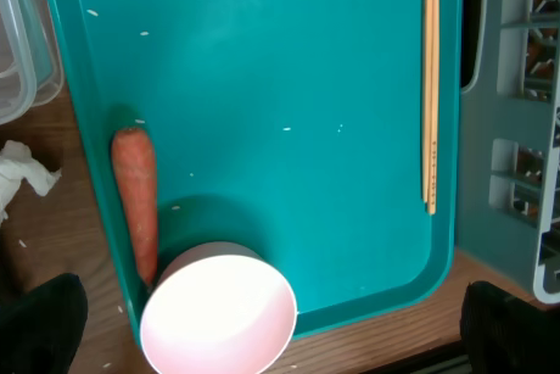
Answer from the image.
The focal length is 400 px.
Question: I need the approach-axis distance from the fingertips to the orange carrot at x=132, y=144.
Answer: 17.4cm.

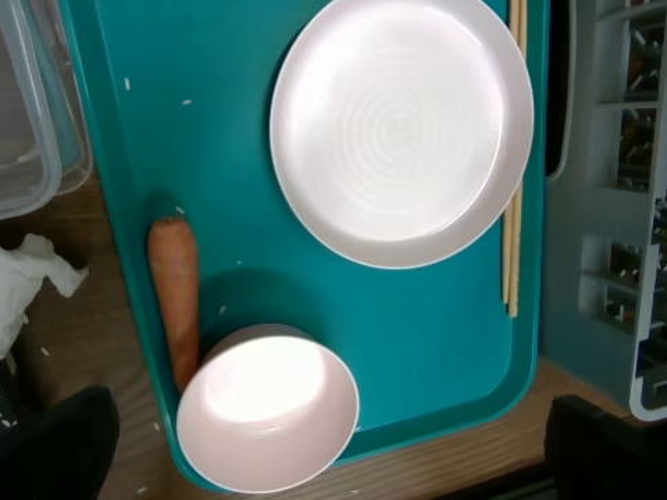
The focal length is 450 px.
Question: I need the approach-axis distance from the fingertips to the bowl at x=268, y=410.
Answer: 17.9cm.

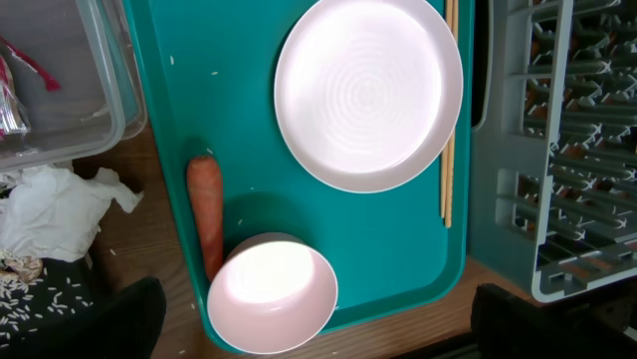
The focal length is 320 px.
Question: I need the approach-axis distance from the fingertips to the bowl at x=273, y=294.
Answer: 17.9cm.

